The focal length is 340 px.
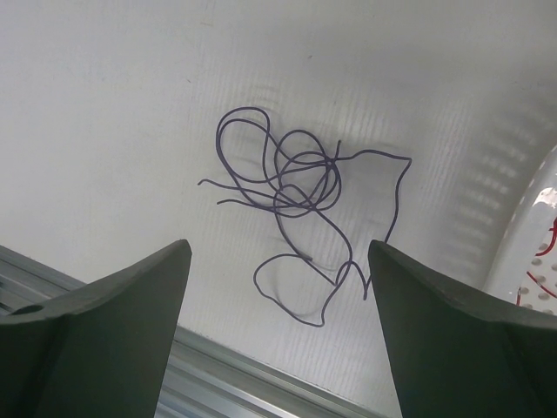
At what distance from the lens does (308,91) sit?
24.2cm

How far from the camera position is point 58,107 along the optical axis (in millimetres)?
316

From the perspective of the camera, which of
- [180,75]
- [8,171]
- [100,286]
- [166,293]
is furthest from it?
[8,171]

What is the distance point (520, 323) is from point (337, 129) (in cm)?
19.6

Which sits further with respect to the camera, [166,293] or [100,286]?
[166,293]

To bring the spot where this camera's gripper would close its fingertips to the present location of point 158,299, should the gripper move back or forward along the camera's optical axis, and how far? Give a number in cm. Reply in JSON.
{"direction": "back", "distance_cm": 3.7}

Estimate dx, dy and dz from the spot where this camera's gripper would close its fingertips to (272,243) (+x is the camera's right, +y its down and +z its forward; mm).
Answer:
(-4, 7, 129)

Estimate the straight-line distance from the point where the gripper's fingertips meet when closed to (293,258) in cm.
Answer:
12.8

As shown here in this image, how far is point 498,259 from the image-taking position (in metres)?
0.224

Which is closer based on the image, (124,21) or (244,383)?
(124,21)

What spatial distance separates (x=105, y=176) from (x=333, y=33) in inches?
9.26

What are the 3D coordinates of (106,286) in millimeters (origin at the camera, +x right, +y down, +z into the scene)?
(-48, 20, 93)

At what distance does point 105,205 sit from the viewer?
32.5cm

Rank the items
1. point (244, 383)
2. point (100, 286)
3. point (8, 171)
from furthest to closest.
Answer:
1. point (8, 171)
2. point (244, 383)
3. point (100, 286)

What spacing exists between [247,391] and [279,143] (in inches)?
9.23

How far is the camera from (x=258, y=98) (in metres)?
0.255

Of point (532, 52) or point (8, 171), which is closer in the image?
point (532, 52)

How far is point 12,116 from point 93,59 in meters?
0.121

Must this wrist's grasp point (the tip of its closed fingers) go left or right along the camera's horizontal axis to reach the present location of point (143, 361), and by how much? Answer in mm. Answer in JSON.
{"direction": "left", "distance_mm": 40}

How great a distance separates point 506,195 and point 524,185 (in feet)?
0.036

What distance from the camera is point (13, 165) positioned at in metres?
0.353

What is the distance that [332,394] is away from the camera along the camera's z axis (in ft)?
0.965

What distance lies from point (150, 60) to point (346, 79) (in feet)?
0.530

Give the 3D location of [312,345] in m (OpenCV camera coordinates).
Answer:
(0.028, 0.112, 0.289)

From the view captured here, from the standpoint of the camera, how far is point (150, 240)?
0.317 m

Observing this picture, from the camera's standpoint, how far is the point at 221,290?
30.5 centimetres

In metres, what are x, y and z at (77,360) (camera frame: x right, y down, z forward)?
(-0.041, 0.030, 0.069)
